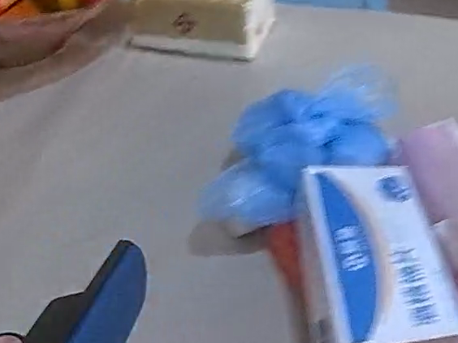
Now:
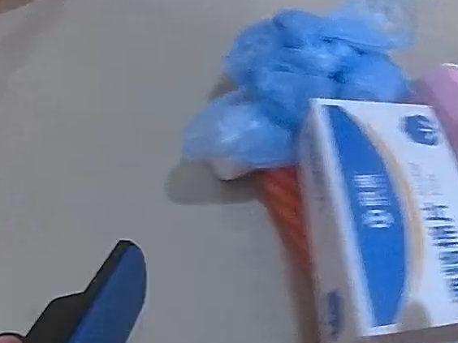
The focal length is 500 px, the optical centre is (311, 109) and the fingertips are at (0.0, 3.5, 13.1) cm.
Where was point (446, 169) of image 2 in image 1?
[414, 219]
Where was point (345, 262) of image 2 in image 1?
[329, 296]
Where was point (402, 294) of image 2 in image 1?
[373, 320]
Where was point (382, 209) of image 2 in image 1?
[358, 255]
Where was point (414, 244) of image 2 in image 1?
[384, 281]
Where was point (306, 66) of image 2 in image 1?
[300, 139]
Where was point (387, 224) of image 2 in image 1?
[362, 266]
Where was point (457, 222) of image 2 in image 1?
[422, 262]
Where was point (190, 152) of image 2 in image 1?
[205, 215]
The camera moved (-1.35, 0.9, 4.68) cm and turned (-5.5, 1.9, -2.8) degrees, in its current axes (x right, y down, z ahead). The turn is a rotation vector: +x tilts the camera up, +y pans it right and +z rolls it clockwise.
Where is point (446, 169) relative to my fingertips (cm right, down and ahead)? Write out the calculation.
In image 1: (414, 219)
Lens distortion: small
With the camera's turn undone = (414, 219) rotated by (5.5, -1.9, 2.8) degrees = (391, 173)
Shift in x = 391 - 446 = -55 px
Pixels from centre = 391 - 311 = 80 px
Depth = (focal length * move right - pixels from centre * move ahead) / shift = (500 * (-1.35) - 80 * 4.68) / (-55) = (-675 - 374.4) / (-55) = -1049.4 / (-55) = 19.1 cm
Right of the camera: about 5.3 cm
Down from the camera: about 2.4 cm
Offset = (right, down, depth) - fingertips = (5.3, 2.4, 19.1) - (0.0, 3.5, 13.1) = (5.3, -1.1, 6.0) cm
Would closing now pinch that exact spot? no
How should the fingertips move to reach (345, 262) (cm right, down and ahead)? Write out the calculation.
In image 1: (329, 296)
Lens distortion: large, but it has little effect on this depth
With the camera's turn undone = (329, 296) rotated by (5.5, -1.9, 2.8) degrees = (304, 243)
Shift in x = 304 - 345 = -41 px
Pixels from centre = 304 - 311 = -7 px
Depth = (focal length * move right - pixels from centre * move ahead) / shift = (500 * (-1.35) - (-7) * 4.68) / (-41) = (-675 - (-32.76)) / (-41) = -642.24 / (-41) = 15.7 cm
Right of the camera: about 1.1 cm
Down from the camera: about 5.0 cm
Offset = (right, down, depth) - fingertips = (1.1, 5.0, 15.7) - (0.0, 3.5, 13.1) = (1.1, 1.5, 2.6) cm
Would closing now pinch that exact spot? no
